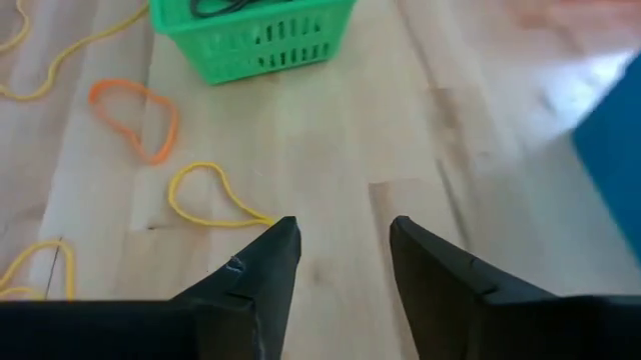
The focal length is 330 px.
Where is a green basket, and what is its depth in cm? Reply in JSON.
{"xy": [281, 35], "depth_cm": 18.7}
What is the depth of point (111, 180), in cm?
18.4
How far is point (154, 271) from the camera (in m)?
0.162
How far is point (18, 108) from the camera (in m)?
0.205
